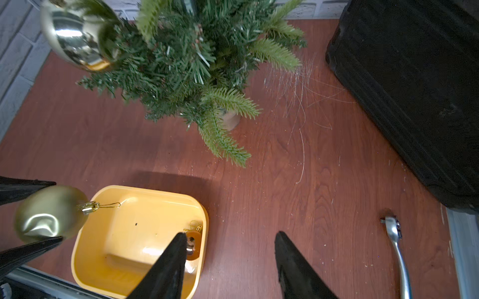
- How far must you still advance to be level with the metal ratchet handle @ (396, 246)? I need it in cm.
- 12.6 centimetres
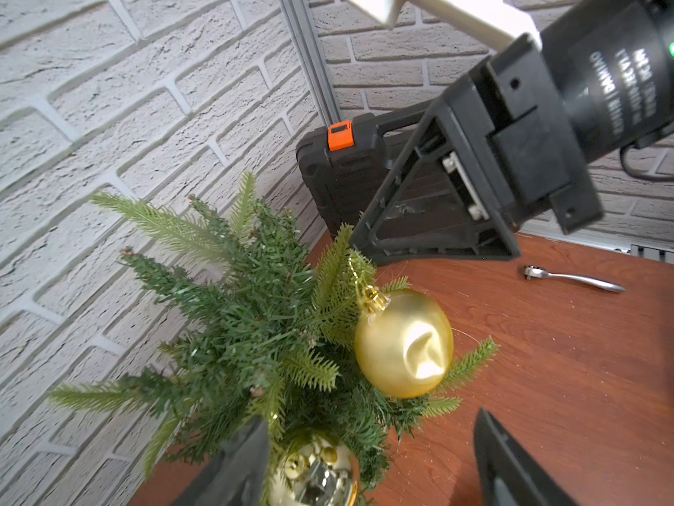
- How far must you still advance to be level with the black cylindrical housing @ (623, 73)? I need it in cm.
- 5.7 centimetres
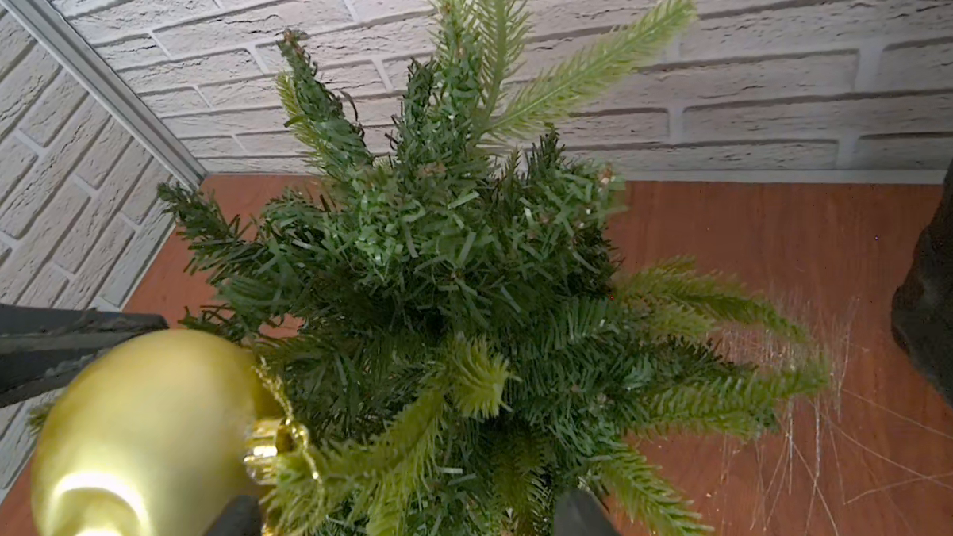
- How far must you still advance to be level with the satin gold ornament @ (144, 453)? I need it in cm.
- 1.9 centimetres
